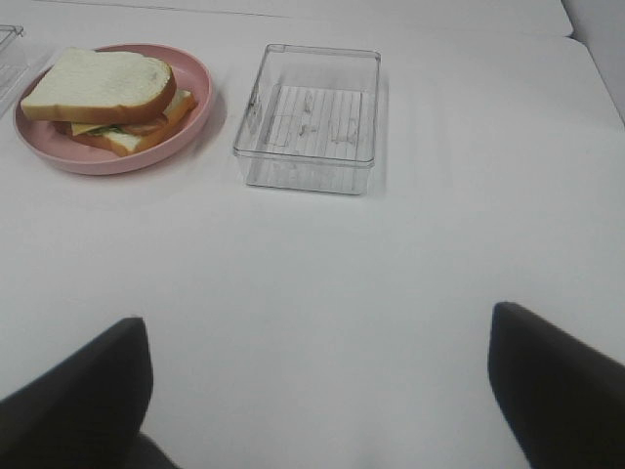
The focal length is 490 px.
**Point 248,446 or point 269,61, which one's closer?
Options: point 248,446 | point 269,61**
point 248,446

**Point 281,64 or point 275,337, which one's closer?
Options: point 275,337 | point 281,64**
point 275,337

**Point 241,454 or point 156,344, which one's closer?
Options: point 241,454 | point 156,344**
point 241,454

**Next, the distance between point 241,454 and point 156,344.
Options: 106 mm | 178 mm | 64 mm | 38 mm**
106 mm

